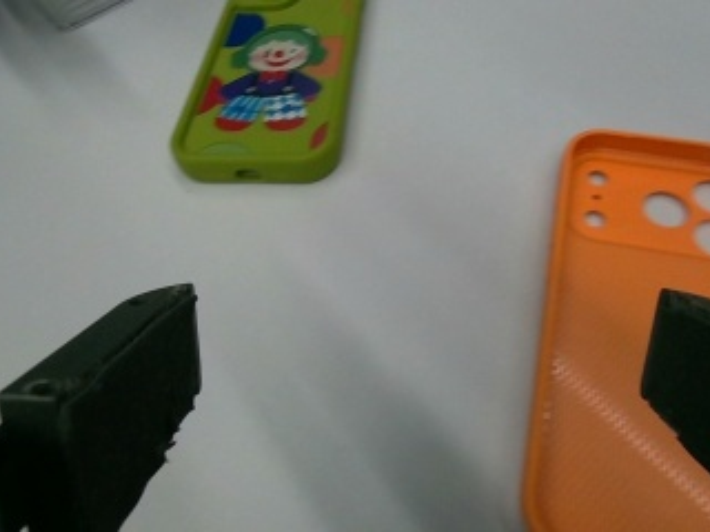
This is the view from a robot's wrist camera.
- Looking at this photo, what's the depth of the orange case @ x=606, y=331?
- Approximately 15.9 centimeters.
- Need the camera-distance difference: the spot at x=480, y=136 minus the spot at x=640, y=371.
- 5.8 centimeters, approximately.
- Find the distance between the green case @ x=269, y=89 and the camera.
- It's roughly 22.6 centimeters from the lens.
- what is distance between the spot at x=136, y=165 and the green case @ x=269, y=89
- Roughly 7.2 centimeters.
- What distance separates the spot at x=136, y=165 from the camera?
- Depth: 22.9 centimeters.
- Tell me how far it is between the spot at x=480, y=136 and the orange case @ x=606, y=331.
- Straight line: 9.8 centimeters.
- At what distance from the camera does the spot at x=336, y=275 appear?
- It's roughly 18.5 centimeters from the lens.
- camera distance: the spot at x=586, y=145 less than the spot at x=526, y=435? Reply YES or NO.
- NO.
